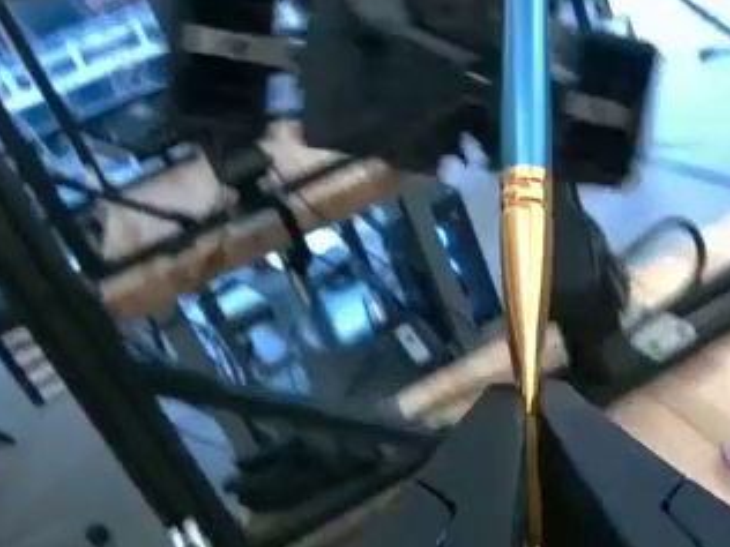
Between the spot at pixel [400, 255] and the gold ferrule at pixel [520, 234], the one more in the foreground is the gold ferrule at pixel [520, 234].
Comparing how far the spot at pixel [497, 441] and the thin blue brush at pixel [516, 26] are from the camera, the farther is the thin blue brush at pixel [516, 26].
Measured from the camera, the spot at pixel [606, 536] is 0.067 meters away.
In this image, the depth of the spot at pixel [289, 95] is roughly 0.270 meters.
